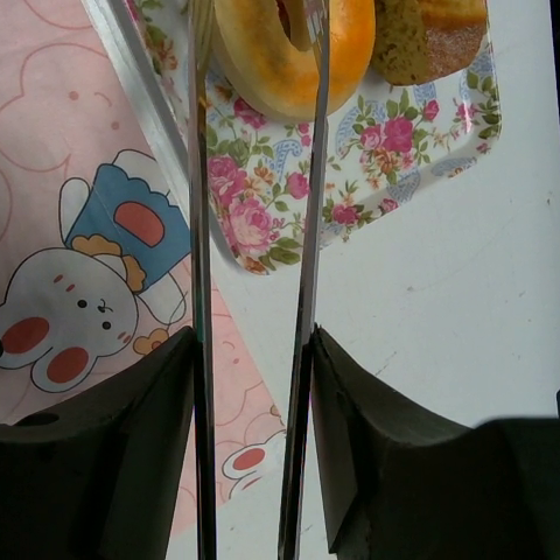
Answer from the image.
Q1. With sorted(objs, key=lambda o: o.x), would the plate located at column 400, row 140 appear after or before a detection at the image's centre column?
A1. after

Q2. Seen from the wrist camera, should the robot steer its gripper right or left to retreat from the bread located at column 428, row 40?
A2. left

